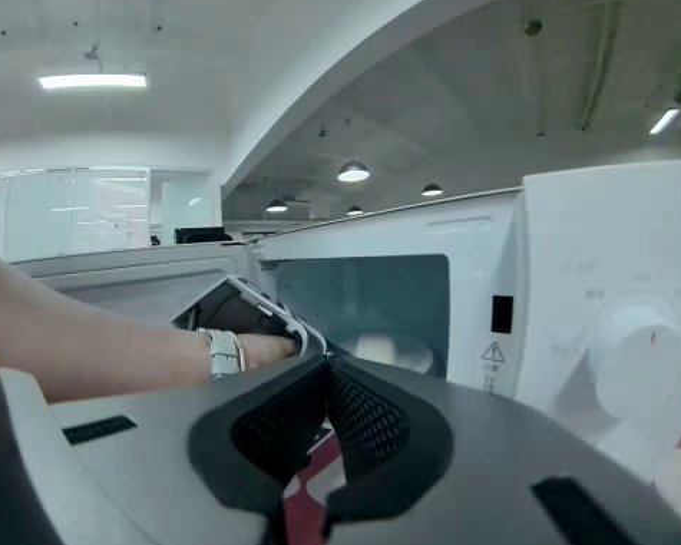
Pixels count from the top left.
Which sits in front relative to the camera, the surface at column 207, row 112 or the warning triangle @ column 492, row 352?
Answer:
the warning triangle @ column 492, row 352
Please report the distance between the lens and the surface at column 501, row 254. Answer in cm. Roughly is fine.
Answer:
11 centimetres
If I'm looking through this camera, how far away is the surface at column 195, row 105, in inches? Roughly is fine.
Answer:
96 inches
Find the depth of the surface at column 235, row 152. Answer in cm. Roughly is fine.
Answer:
253 centimetres
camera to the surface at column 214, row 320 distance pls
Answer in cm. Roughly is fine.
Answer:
17 centimetres
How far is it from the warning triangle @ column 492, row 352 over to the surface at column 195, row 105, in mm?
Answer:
4285 millimetres
